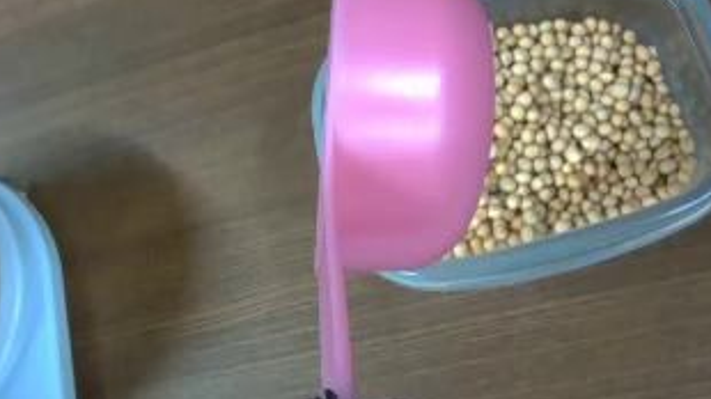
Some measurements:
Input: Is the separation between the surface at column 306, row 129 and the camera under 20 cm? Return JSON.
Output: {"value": false}
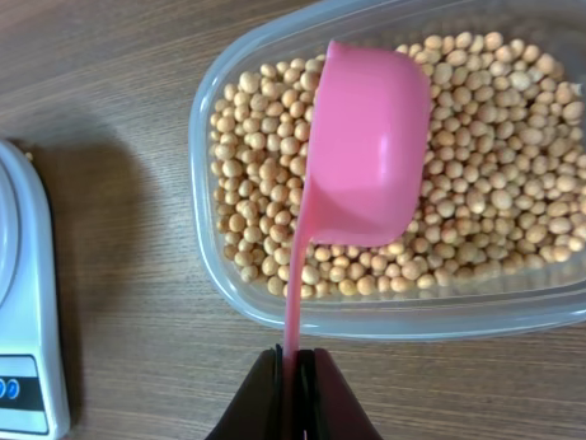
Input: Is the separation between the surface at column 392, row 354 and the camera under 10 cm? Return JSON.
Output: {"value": false}
